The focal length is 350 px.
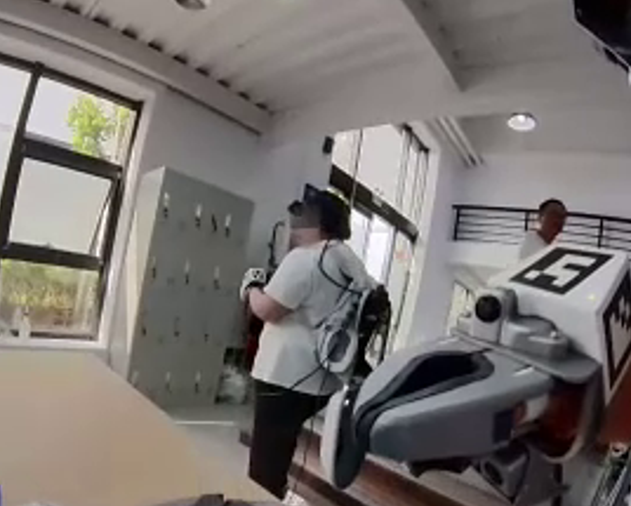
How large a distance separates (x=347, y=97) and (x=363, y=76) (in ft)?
0.809

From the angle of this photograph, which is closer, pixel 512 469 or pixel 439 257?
pixel 512 469

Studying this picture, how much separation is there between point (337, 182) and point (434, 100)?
9.408 ft

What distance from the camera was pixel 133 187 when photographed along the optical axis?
284.3 cm

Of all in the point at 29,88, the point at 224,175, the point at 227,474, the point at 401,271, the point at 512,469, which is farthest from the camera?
the point at 401,271

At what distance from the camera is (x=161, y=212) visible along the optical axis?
2.530 m

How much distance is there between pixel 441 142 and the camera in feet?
26.025

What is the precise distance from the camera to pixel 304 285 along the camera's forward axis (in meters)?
1.583

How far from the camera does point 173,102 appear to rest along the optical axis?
3094 millimetres

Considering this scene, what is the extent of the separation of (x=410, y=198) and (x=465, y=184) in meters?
1.889

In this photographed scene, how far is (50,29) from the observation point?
2.053 metres

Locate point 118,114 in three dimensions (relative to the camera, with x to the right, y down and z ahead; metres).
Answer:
(-1.744, -1.378, 2.952)

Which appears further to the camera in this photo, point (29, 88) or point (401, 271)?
point (401, 271)

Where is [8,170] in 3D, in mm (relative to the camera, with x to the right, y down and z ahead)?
(-2365, -790, 2179)

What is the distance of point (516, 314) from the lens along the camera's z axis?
22.2 cm

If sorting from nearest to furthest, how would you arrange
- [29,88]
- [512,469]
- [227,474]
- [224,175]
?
[512,469] → [227,474] → [29,88] → [224,175]

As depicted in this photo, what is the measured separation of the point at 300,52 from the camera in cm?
282.6

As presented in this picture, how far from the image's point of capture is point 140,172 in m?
2.861

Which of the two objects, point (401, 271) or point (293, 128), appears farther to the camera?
point (401, 271)

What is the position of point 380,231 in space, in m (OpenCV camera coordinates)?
(1.170, -0.391, 6.650)

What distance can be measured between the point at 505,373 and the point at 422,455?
0.065 metres

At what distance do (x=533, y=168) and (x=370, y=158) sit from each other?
4059 millimetres

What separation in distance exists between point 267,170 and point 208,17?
1.838m
